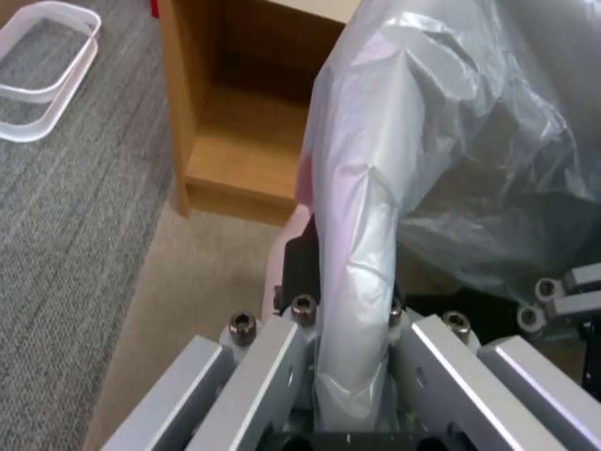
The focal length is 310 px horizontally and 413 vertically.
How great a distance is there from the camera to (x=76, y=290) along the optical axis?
40.1 centimetres

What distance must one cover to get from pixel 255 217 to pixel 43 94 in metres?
0.412

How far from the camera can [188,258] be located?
458mm

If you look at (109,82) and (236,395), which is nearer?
(236,395)

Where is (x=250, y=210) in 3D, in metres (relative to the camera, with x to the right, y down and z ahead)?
(-0.081, -0.019, 0.494)

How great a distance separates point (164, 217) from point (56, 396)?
218 mm

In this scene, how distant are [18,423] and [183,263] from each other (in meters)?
0.214

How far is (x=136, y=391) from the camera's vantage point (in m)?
0.361

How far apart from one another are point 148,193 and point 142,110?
16.4 cm

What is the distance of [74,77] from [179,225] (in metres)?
0.330

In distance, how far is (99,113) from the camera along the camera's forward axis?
1.831ft

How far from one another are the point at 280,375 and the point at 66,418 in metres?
0.380

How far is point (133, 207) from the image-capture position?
479 millimetres

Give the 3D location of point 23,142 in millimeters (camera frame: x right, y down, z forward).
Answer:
(-446, -100, 489)

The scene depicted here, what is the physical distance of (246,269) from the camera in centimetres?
46.9

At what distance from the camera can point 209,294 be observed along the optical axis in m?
0.437

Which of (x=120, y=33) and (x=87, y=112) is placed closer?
(x=87, y=112)

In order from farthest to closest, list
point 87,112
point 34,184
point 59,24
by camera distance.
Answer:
point 59,24 > point 87,112 > point 34,184

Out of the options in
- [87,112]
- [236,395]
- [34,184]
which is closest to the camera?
[236,395]

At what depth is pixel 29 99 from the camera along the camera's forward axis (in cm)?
52.8

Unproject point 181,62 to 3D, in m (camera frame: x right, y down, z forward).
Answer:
(-0.143, -0.147, 0.369)

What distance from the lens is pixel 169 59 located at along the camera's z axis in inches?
13.57

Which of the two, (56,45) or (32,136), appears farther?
(56,45)
